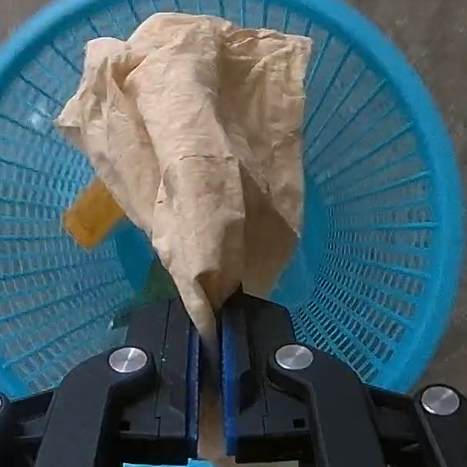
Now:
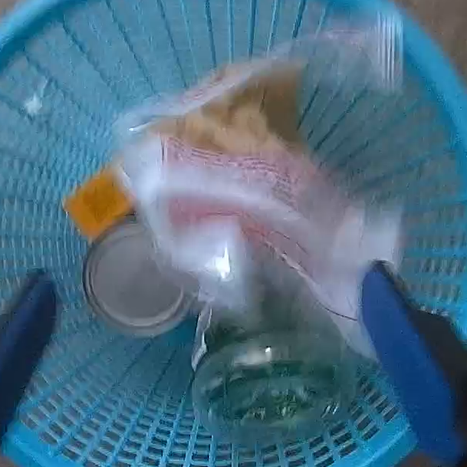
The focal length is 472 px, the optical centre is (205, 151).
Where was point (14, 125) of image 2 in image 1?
[20, 140]
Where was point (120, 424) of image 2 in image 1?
hidden
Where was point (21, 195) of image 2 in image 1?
[32, 203]
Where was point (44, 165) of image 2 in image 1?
[50, 174]
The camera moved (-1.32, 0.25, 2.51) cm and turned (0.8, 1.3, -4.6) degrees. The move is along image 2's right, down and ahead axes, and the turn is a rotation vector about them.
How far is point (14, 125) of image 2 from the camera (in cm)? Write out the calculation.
Same point in image 1: (20, 140)
Lens distortion: too large to triangulate
Depth ≈ 22.5 cm
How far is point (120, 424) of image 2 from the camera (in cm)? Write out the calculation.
Same point in image 1: hidden, so can't triangulate
Depth ≈ 21.0 cm
